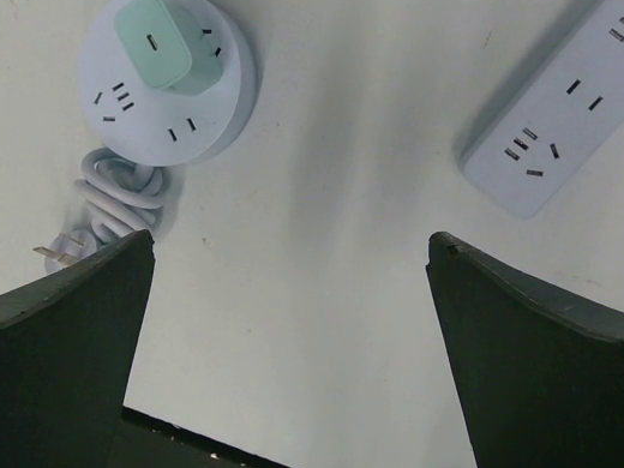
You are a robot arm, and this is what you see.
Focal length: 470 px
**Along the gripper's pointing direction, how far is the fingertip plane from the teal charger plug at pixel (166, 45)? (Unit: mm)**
102

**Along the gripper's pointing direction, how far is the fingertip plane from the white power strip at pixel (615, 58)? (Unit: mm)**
100

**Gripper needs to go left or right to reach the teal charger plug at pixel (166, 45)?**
left

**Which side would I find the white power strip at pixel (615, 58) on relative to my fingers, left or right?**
right

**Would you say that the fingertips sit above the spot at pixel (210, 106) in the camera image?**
no

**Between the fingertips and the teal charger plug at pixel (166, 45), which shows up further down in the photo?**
the fingertips

